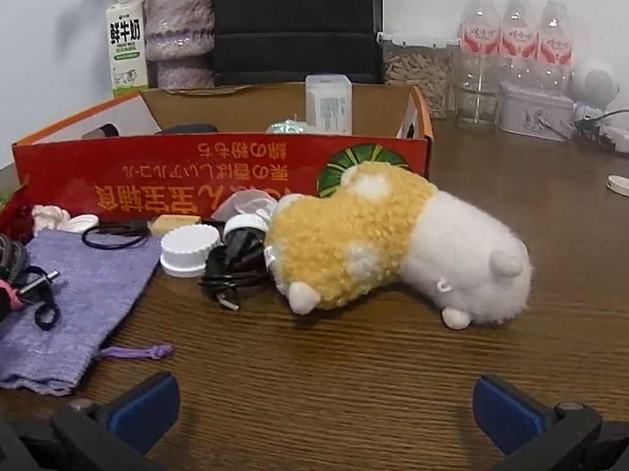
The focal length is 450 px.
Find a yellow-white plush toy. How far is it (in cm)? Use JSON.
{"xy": [386, 227], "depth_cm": 22.6}
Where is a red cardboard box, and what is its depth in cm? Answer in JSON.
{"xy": [129, 175], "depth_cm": 30.2}
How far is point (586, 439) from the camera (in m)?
0.07
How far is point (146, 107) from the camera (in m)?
0.50
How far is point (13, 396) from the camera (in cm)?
17.6
